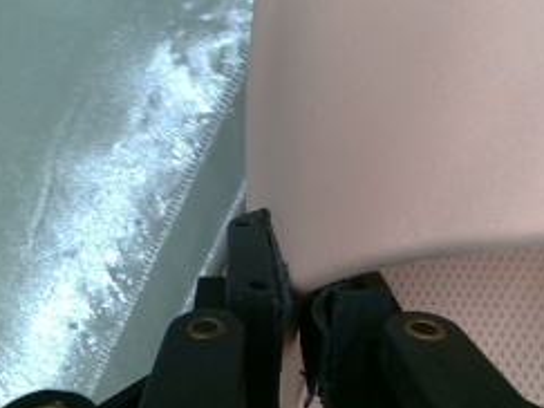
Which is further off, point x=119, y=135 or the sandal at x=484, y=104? point x=119, y=135
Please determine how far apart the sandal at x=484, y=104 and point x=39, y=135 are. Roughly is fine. 181 millimetres
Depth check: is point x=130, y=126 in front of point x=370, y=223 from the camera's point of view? nope
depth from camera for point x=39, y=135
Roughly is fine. 201 millimetres
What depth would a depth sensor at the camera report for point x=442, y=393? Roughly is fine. 61 millimetres
